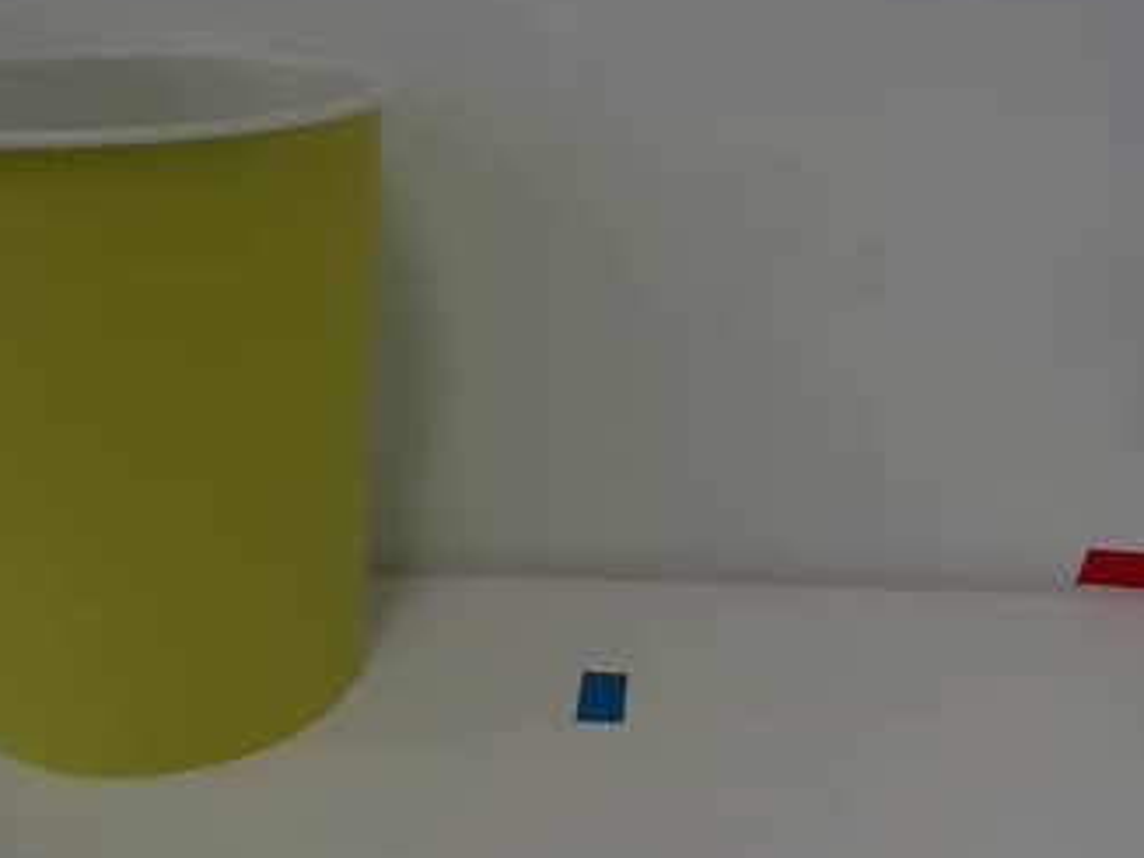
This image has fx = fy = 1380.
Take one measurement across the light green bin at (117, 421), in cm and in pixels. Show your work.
Physical span ≈ 27.7 cm
Opposite edges: (75, 57), (75, 775)
Span in pixels = 775 − 57 = 718 px
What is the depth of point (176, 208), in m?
0.394
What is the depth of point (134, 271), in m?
0.401
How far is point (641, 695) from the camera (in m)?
0.540
